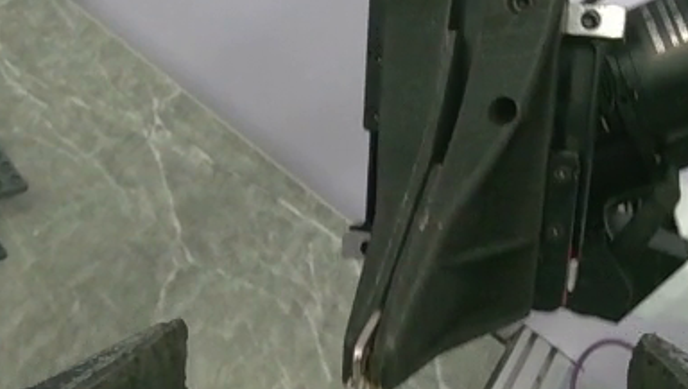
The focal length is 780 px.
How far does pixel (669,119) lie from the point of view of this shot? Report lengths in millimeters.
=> 287 mm
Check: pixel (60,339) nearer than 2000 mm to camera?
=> yes
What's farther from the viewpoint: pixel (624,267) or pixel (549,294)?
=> pixel (624,267)
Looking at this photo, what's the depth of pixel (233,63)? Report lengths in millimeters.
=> 935 mm
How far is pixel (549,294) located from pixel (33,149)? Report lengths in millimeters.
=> 681 mm
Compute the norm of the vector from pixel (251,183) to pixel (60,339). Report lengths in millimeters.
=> 284 mm
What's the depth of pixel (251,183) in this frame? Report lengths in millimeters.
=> 890 mm
